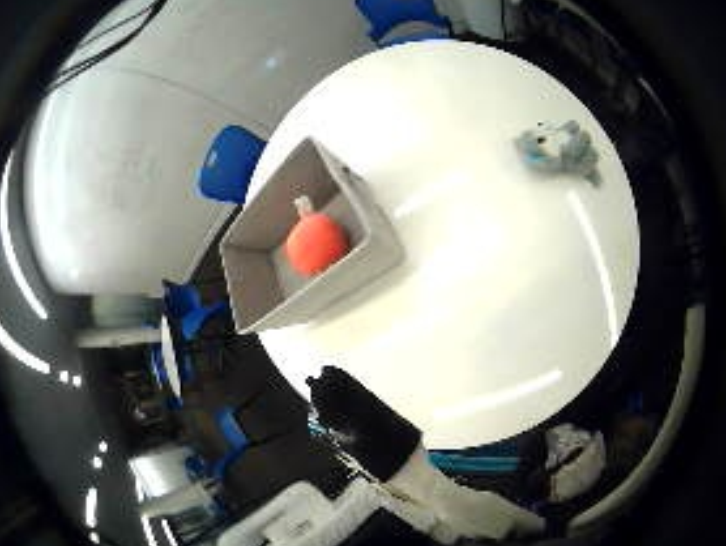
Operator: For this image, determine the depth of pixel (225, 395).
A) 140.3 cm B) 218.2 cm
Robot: B
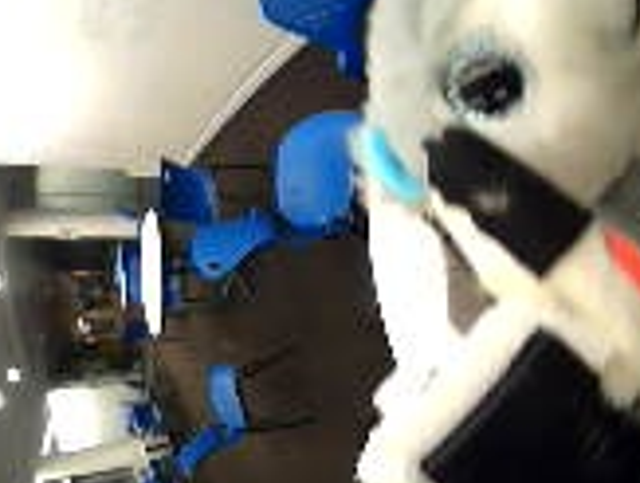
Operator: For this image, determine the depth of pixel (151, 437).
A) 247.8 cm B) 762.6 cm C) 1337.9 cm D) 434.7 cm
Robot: D
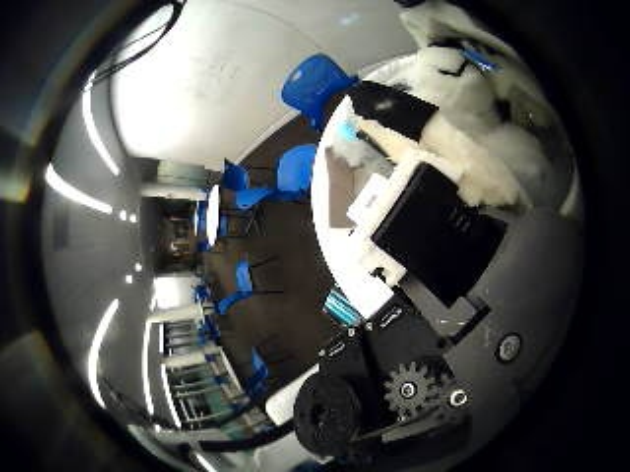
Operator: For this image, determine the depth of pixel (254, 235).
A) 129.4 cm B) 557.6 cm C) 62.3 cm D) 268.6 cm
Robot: D
